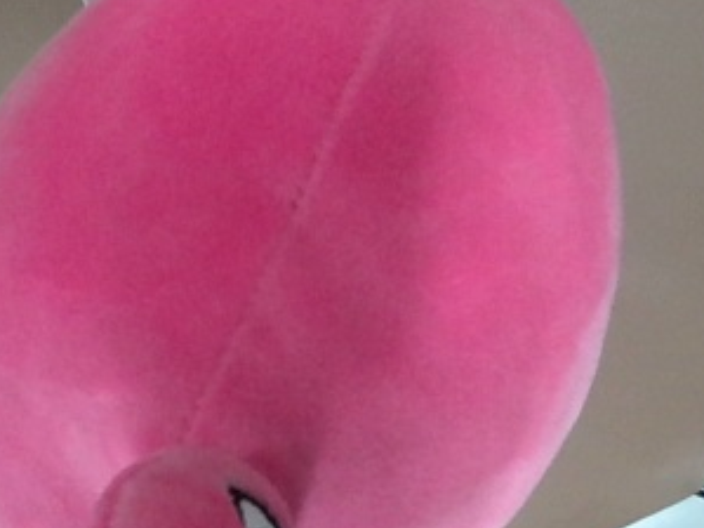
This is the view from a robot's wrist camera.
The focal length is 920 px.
Pixel 578,8 lies at roughly 50.9 cm from the camera.
Seen from the camera, pixel 111,467 lies at a depth of 13.3 cm.
From the viewpoint of this photo, pixel 319,144 is 14.7 cm away.
